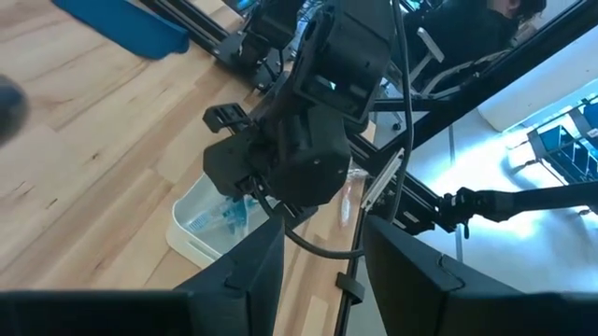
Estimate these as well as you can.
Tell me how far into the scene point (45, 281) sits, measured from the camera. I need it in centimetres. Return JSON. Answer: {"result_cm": 31.0}
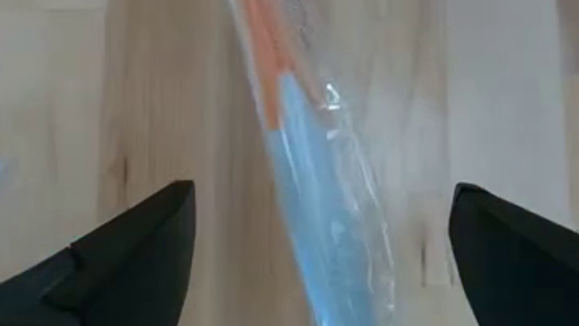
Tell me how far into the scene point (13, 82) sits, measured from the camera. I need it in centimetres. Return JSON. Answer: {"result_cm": 20.0}
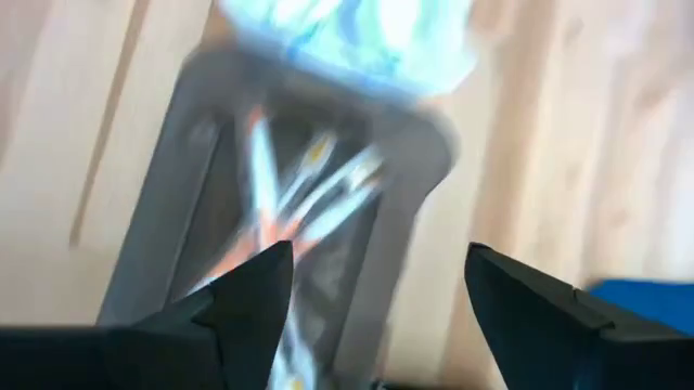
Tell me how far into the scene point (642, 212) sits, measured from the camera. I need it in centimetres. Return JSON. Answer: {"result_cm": 30.6}
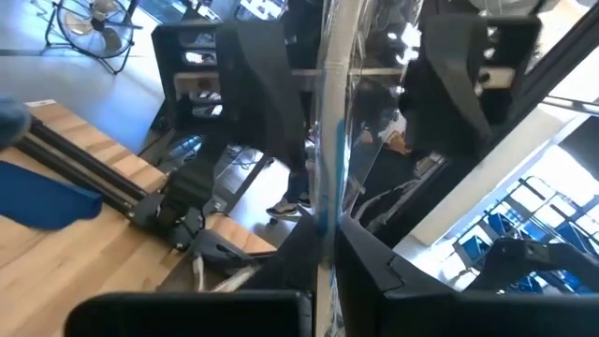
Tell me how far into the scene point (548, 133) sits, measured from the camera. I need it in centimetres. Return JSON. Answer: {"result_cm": 363.9}
